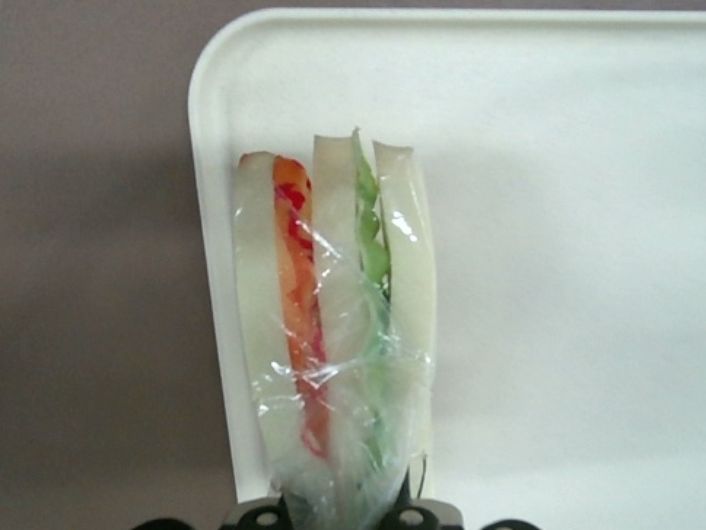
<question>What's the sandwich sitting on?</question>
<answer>The sandwich is on a white tray with a rounded corner.</answer>
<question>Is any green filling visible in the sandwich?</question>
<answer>Yes, a green strip</answer>
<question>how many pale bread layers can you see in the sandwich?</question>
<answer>Three layers</answer>
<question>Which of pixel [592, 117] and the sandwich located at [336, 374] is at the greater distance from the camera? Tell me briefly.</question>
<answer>I'd go with pixel [592, 117].</answer>
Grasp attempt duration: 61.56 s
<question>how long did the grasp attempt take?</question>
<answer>The grasp attempt took 61.56 s.</answer>
